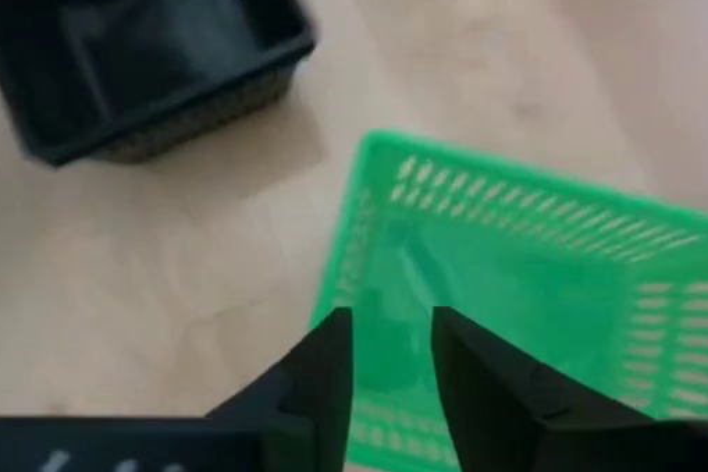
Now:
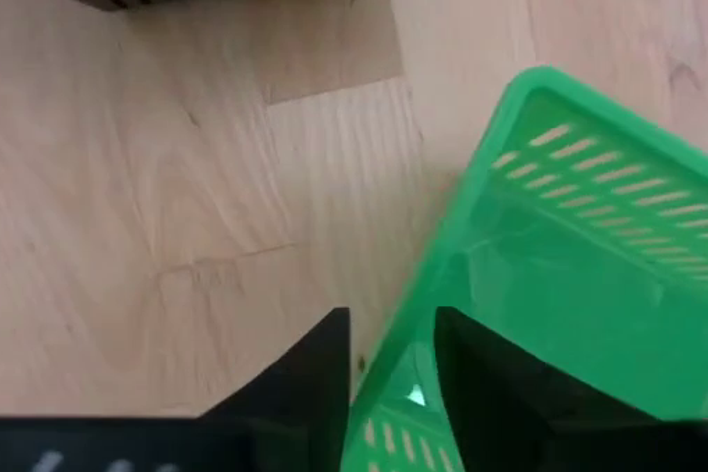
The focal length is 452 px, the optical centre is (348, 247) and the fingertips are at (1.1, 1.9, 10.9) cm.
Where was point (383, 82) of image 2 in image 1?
[318, 166]
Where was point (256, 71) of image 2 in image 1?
[231, 180]
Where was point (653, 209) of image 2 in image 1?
[514, 204]
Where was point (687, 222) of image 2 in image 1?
[538, 207]
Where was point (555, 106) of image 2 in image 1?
[397, 151]
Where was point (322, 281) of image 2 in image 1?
[304, 306]
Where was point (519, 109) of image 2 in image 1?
[366, 158]
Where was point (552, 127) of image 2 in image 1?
[403, 165]
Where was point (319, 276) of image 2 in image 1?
[301, 303]
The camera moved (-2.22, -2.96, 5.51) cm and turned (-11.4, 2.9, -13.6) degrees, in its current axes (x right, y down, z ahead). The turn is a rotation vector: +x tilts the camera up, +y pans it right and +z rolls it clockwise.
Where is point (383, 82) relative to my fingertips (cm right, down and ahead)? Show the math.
Same point in image 1: (318, 166)
Lens distortion: small
With the camera's turn undone = (318, 166) rotated by (11.4, -2.9, 13.6) degrees = (325, 61)
Parallax in x = 325 - 383 = -58 px
Pixels from centre = 325 - 348 = -23 px
Depth = (focal length · move right - pixels from centre · move ahead) / parallax = (452 · (-2.22) - (-23) · 5.51) / (-58) = (-1003.44 - (-126.73)) / (-58) = -876.71 / (-58) = 15.1 cm
Right of the camera = (x - centre x) · depth / focal length = (383 - 348) · 15.1 / 452 = 1.2 cm
Down from the camera = (y - centre y) · depth / focal length = (82 - 247) · 15.1 / 452 = -5.5 cm
Offset = (right, down, depth) - fingertips = (1.2, -5.5, 15.1) - (1.1, 1.9, 10.9) = (0.1, -7.4, 4.2) cm
If I closed now, would that point be between the fingertips? no
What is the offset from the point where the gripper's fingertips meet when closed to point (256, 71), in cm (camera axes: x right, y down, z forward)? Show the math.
Same point in image 1: (231, 180)
Lens distortion: small
With the camera's turn undone = (231, 180) rotated by (11.4, -2.9, 13.6) degrees = (230, 52)
Parallax in x = 230 - 256 = -26 px
Pixels from centre = 230 - 348 = -118 px
Depth = (focal length · move right - pixels from centre · move ahead) / parallax = (452 · (-2.22) - (-118) · 5.51) / (-26) = (-1003.44 - (-650.18)) / (-26) = -353.26 / (-26) = 13.6 cm
Right of the camera = (x - centre x) · depth / focal length = (256 - 348) · 13.6 / 452 = -2.8 cm
Down from the camera = (y - centre y) · depth / focal length = (71 - 247) · 13.6 / 452 = -5.3 cm
Offset = (right, down, depth) - fingertips = (-2.8, -5.3, 13.6) - (1.1, 1.9, 10.9) = (-3.9, -7.2, 2.7) cm
If I closed now, would that point be between the fingertips? no
